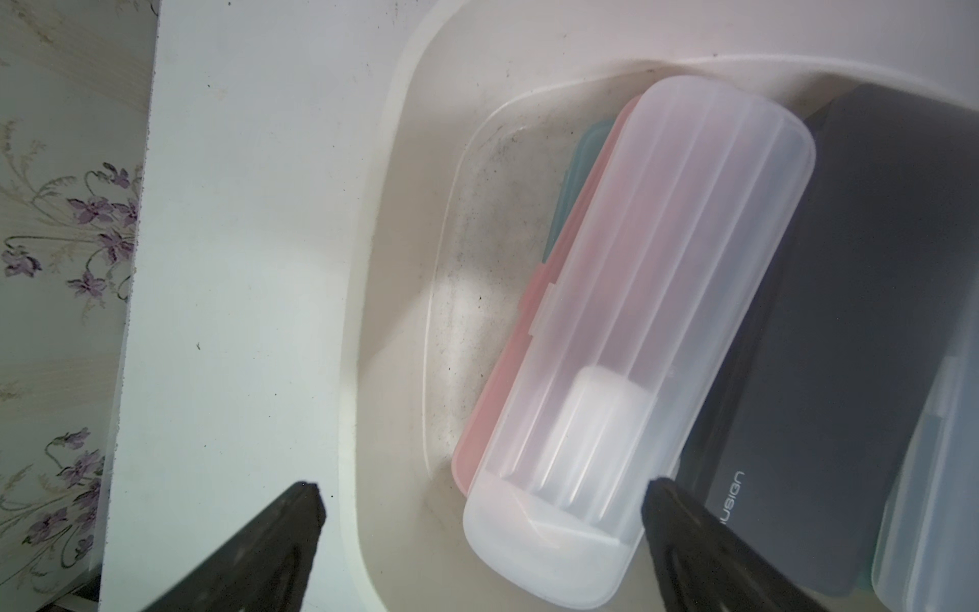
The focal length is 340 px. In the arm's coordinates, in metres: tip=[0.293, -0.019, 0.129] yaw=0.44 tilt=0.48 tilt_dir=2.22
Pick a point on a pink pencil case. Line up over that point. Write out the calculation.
Pink pencil case: pixel (470, 447)
Spot straight below the gripper: (500, 422)
Offset right in the image ≈ -0.016 m
Offset up in the image ≈ -0.016 m
Image right, in the arm's axes = (cos(yaw), sin(yaw)) = (cos(0.44), sin(0.44)) = (0.905, 0.426)
Image up, in the arm's axes = (-sin(yaw), cos(yaw)) = (-0.426, 0.905)
Move = offset right * image right + offset up * image up = -0.016 * (0.905, 0.426) + (-0.016) * (-0.426, 0.905) = (-0.008, -0.021) m
Goal = tip + move = (0.293, -0.019) + (-0.008, -0.021) = (0.285, -0.040) m
Distance to move = sqrt((-0.008)^2 + (-0.021)^2) = 0.022 m
Already lined up (within 0.02 m)? 0.022 >= 0.02, so no
